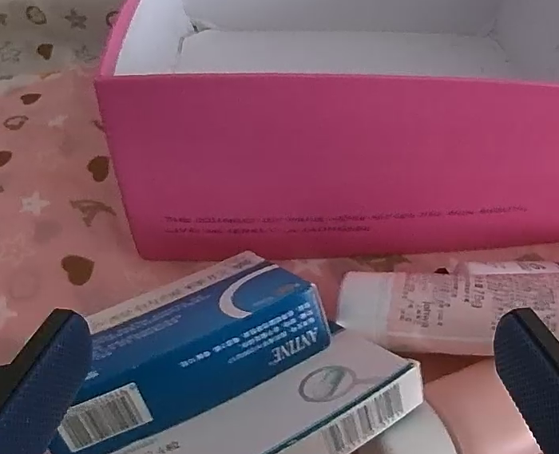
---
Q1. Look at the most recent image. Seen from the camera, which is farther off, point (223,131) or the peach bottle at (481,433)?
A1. point (223,131)

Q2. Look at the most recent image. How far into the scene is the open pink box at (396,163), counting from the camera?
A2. 19.8cm

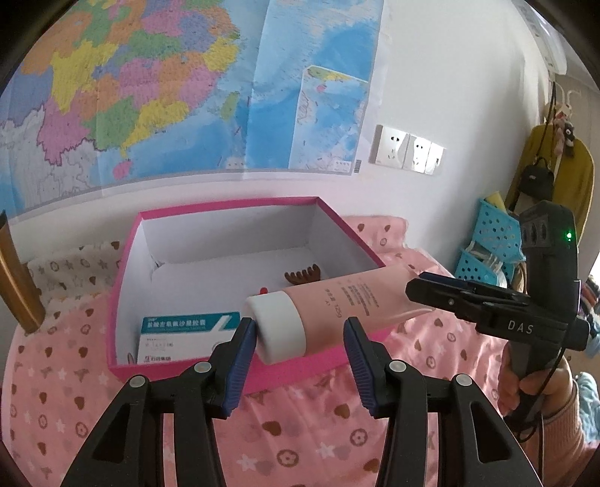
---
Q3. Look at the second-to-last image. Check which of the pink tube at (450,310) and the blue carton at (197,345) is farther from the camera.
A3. the pink tube

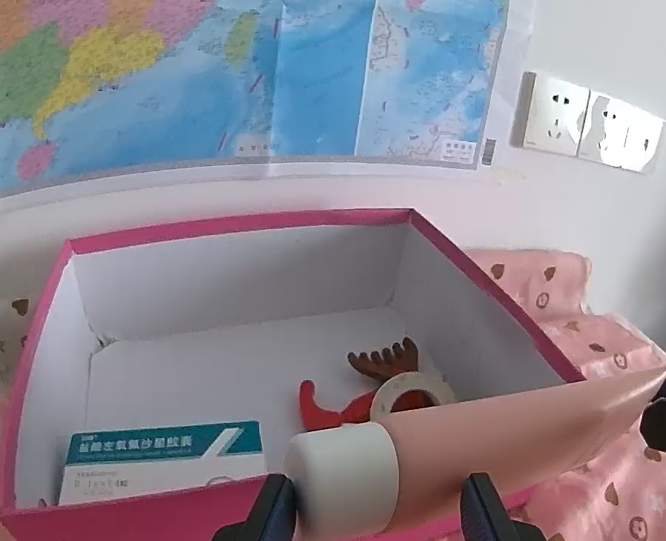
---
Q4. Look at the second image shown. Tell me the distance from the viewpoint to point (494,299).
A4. 11.9cm

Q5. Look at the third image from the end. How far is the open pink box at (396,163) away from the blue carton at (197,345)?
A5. 10.7cm

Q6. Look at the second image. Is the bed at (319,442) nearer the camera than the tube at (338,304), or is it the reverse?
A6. the tube

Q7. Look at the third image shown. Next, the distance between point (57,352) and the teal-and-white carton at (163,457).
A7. 10.9cm

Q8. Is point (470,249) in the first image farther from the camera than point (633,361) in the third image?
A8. nope

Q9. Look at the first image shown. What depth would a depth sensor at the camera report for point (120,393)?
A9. 14.5cm

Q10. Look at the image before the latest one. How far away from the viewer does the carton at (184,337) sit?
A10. 20.8cm

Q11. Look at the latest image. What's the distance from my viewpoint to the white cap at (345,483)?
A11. 9.7cm

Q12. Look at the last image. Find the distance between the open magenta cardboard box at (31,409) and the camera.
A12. 19.0cm

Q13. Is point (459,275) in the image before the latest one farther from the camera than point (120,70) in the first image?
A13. yep

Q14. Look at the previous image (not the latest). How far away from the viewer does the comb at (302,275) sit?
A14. 35.8cm

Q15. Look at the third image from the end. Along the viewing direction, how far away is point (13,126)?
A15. 31.3cm

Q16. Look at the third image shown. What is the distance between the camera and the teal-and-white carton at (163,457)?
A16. 22.0cm

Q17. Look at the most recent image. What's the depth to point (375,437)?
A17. 10.6cm

